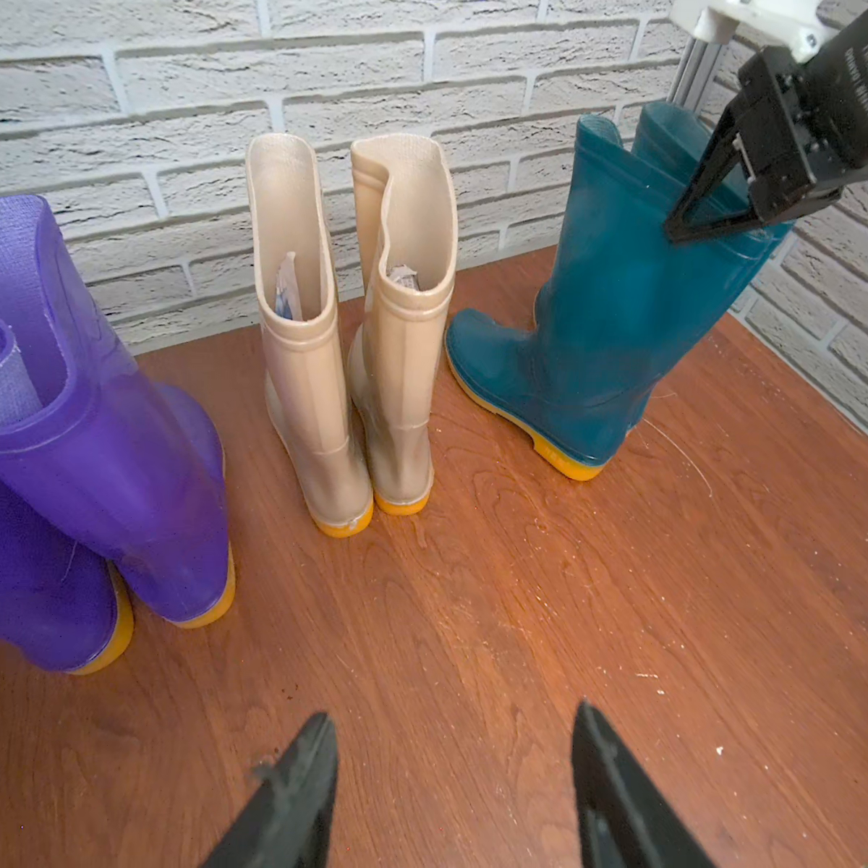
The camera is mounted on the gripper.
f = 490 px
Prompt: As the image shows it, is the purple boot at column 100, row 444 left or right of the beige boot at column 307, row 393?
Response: Left.

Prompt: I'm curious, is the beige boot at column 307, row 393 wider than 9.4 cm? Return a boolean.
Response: False

